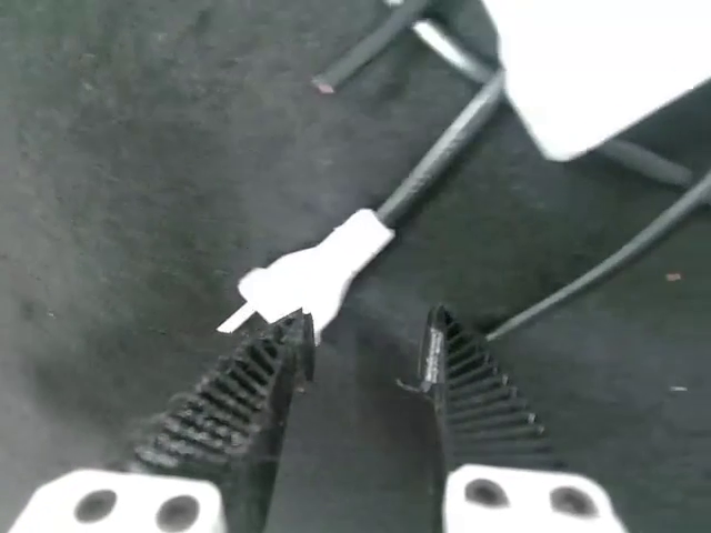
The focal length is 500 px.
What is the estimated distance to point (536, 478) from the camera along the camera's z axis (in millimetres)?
78

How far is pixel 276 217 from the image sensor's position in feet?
0.456

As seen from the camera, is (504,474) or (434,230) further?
(434,230)

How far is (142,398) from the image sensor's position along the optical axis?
0.172 meters

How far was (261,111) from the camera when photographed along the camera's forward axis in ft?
0.428

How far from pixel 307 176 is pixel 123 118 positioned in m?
0.054

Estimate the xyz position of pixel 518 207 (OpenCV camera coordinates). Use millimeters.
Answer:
(41, -13, 124)

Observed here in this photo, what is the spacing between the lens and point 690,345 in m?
0.125

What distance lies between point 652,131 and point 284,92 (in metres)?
0.086

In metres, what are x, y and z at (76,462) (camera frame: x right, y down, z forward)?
(-0.103, 0.076, 0.190)

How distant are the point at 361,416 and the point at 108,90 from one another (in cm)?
11.8

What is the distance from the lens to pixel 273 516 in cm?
17.6

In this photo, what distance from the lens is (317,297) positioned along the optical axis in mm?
142

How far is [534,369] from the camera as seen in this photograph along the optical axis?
137mm

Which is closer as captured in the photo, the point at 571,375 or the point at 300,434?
the point at 571,375

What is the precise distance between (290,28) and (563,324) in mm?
101

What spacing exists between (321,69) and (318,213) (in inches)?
1.43

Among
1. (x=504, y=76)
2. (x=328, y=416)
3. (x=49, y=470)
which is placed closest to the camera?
(x=504, y=76)

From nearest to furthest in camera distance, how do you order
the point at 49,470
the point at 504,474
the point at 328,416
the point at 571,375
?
the point at 504,474 < the point at 571,375 < the point at 328,416 < the point at 49,470

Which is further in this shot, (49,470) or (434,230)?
(49,470)

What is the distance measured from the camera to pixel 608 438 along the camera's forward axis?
0.138 meters

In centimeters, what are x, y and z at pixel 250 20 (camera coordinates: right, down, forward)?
(-2.4, -5.8, 12.4)

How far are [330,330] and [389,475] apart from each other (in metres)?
0.052
